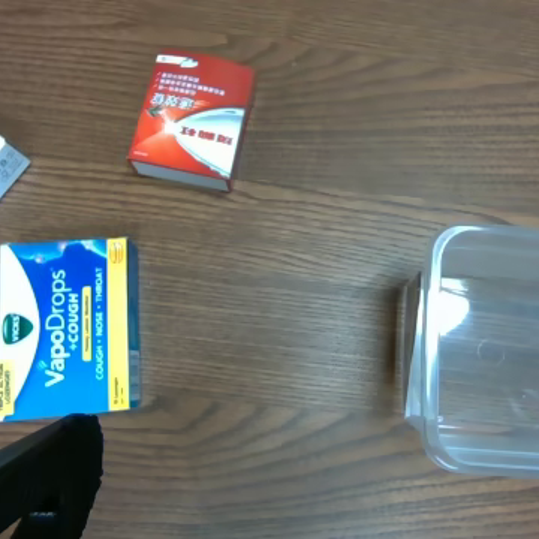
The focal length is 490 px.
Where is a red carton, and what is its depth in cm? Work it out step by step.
Location: (195, 113)
Edges: (178, 179), (206, 55)
Size in the image = √((206 - 178)² + (179 - 55)²) = 127 px
Actual size ≈ 9.1 cm
Depth = focal length × actual size / size in the image = 490 × 9.1 / 127 = 35.1 cm
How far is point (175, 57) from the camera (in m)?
0.34
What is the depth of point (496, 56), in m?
0.41
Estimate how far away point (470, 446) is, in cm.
34.2
